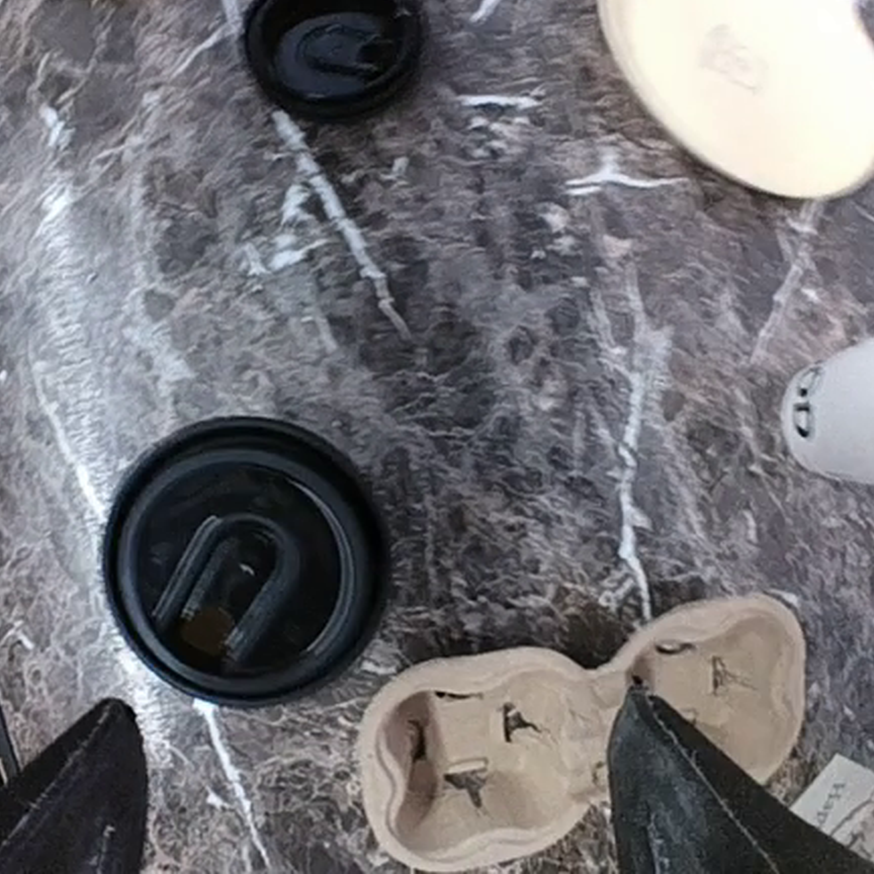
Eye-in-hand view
Input: If the black lid and the empty brown cardboard cup carrier swapped places, on which side of the empty brown cardboard cup carrier would the black lid then be in the image, right or left?
Output: right
Input: To approach the empty brown cardboard cup carrier from its side facing away from the gripper, should you come in from the right or left, in the camera's view?
Output: right
Input: If a torch held at the camera lights two identical objects, which ends up lit more weakly, the empty brown cardboard cup carrier or the black lid?
Output: the empty brown cardboard cup carrier
Input: Sorting objects by depth in ascending order, with depth measured from the camera, which comes first, the black lid or the empty brown cardboard cup carrier?
Output: the black lid
